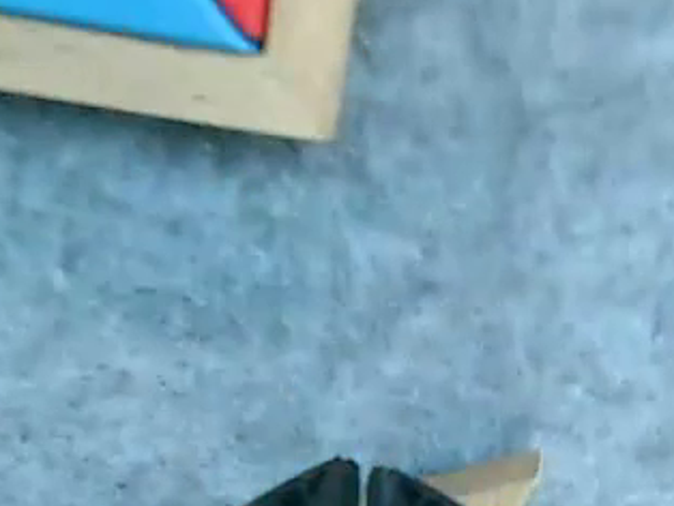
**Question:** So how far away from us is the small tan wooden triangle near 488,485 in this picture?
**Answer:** 143 mm.

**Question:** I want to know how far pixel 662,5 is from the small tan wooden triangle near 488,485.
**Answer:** 72 mm.

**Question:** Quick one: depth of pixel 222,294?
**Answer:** 140 mm.

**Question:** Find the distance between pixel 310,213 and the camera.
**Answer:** 134 mm.

